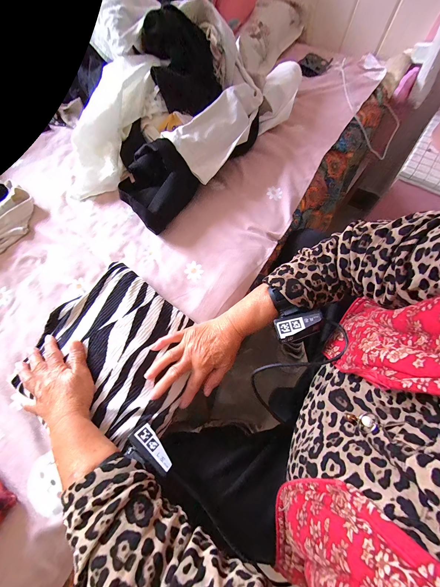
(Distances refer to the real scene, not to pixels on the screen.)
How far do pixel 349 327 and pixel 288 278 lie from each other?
0.337 feet

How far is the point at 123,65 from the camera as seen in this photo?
18.96 inches

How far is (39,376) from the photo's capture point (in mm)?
333

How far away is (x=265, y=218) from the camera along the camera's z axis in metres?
0.472

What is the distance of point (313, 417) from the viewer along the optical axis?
0.285m

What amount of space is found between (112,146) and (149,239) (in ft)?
0.836

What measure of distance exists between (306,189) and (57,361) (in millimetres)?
591

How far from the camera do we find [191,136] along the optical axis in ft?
1.467

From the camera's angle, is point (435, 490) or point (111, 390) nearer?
point (435, 490)

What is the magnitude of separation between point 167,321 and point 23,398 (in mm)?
258

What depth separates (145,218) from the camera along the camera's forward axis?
42.7cm

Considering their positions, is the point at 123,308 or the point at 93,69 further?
the point at 93,69

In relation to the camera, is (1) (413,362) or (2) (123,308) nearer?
(1) (413,362)

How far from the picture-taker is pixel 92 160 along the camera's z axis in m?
0.508

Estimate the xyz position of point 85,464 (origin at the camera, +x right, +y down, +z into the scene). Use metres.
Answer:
(-0.149, 0.189, 0.241)

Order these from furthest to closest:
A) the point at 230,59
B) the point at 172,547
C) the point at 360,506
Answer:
1. the point at 230,59
2. the point at 172,547
3. the point at 360,506

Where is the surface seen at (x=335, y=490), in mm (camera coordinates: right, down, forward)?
(107, 181, 200)

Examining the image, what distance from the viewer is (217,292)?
0.416 m

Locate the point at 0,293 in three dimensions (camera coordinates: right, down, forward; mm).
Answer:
(-442, 0, 437)

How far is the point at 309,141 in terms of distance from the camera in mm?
541

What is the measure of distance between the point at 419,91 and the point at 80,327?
103.8 cm

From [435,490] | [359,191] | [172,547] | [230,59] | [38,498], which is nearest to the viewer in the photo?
[435,490]
